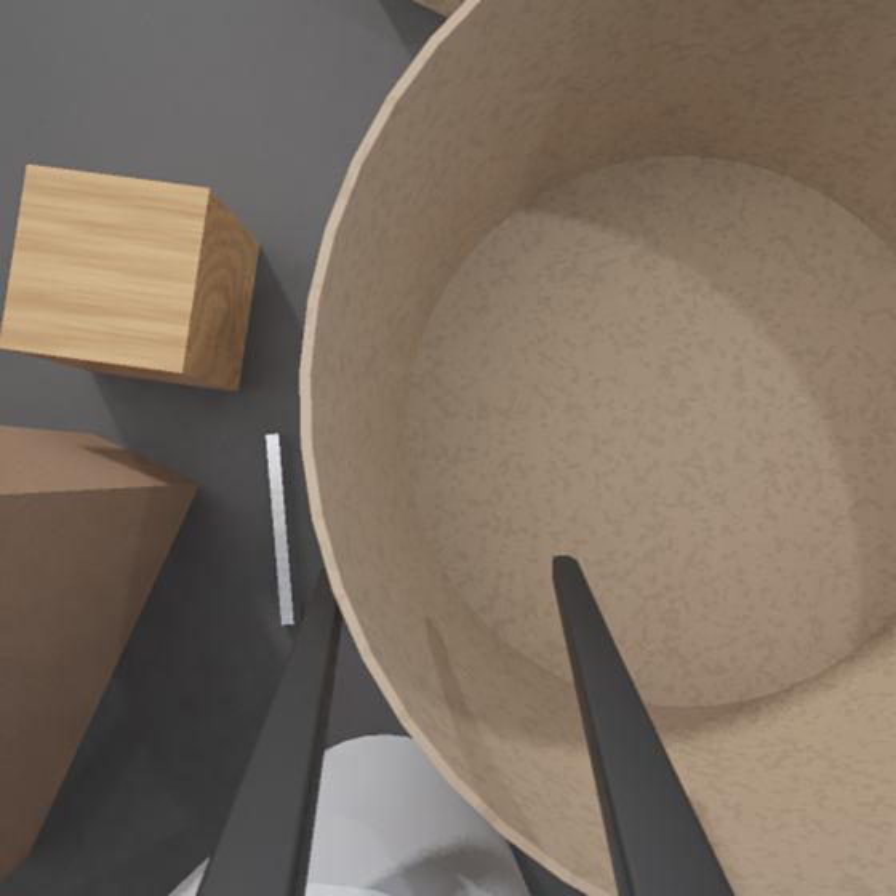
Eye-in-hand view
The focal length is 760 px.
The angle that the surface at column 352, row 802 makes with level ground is 82 degrees.
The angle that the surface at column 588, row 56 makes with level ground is 87 degrees.
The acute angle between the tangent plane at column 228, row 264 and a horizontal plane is 90 degrees.
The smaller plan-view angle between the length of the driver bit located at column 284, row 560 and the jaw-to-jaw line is 87 degrees.
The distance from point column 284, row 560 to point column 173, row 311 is 7 centimeters.
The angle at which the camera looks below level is 88 degrees.
